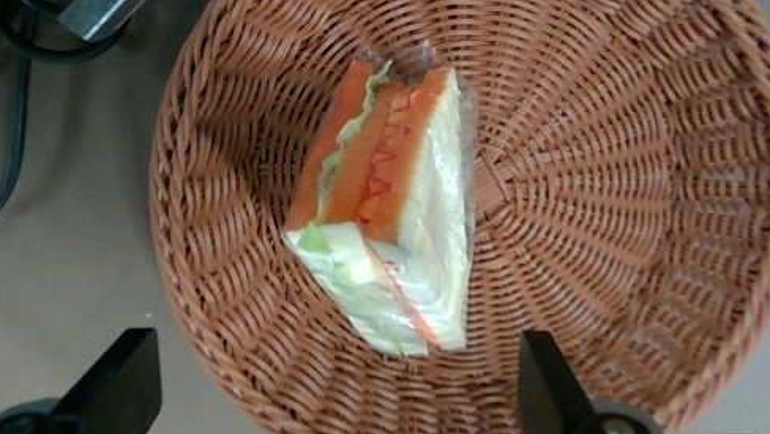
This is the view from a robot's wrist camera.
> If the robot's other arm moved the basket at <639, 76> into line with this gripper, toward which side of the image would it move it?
Left
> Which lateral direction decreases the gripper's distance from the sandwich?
Right
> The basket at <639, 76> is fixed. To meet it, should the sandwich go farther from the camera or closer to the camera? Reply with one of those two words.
Farther
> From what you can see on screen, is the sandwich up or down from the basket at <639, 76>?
Down
